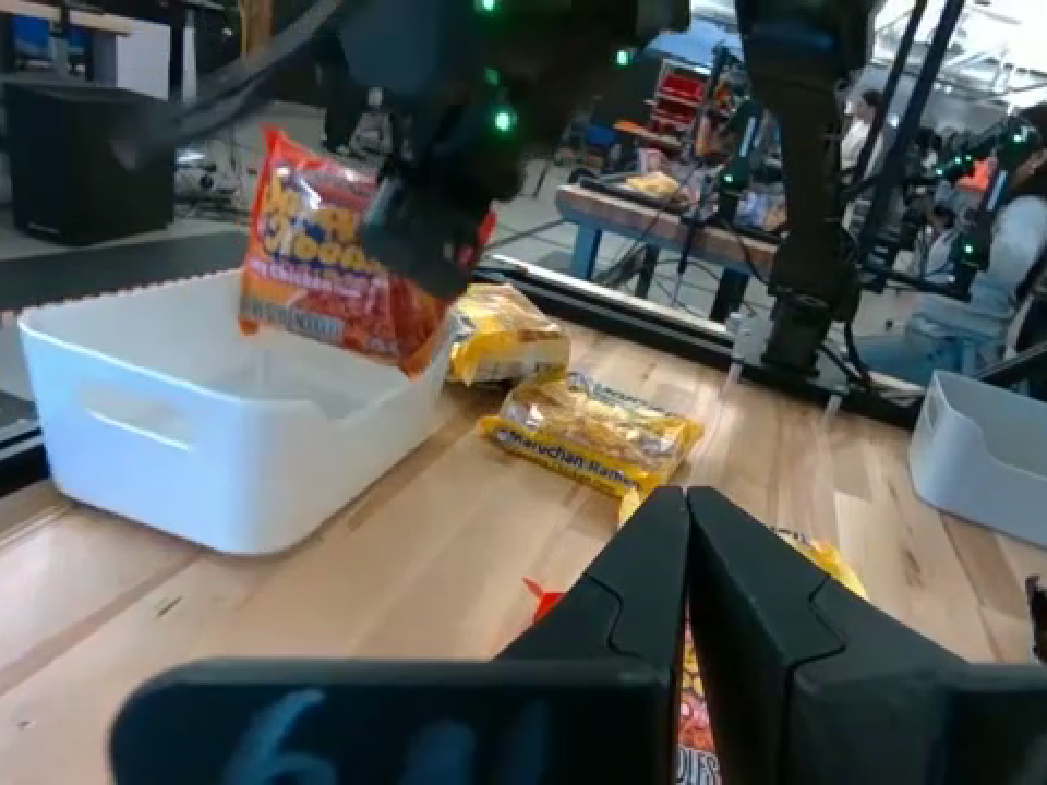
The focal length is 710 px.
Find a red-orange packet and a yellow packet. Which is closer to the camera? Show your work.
Red-orange packet: at (321, 291), depth: about 38.8 cm
Yellow packet: at (596, 435), depth: about 48.7 cm
Depths: 38.8 < 48.7
Answer: red-orange packet
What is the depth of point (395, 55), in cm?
25.1
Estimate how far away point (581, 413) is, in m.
0.515
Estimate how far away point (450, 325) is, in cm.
42.9
